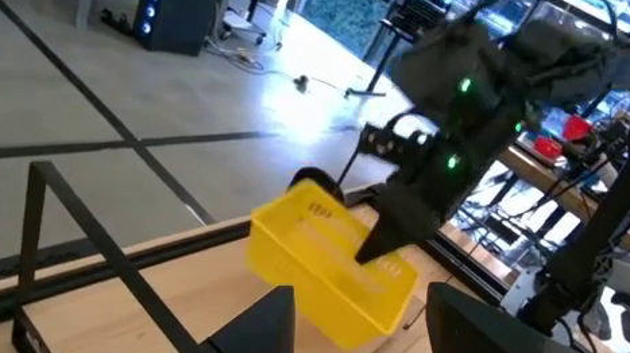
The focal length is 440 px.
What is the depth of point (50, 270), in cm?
41.0
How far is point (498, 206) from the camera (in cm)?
294.7
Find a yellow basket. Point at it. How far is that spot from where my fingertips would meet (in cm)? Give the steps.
Where the fingertips would meet: at (360, 304), depth ~ 11.0 cm
Yellow basket: at (308, 235), depth ~ 47.6 cm
Forward = object depth - fingertip depth = 47.6 - 11.0 = 36.6 cm
Right of the fingertips ~ -2.3 cm
Down from the fingertips ~ -1.2 cm
Distance = sqrt(forward**2 + right**2 + down**2) = sqrt(36.6**2 + (-2.3)**2 + (-1.2)**2) = 36.7 cm
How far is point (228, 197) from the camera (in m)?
2.23
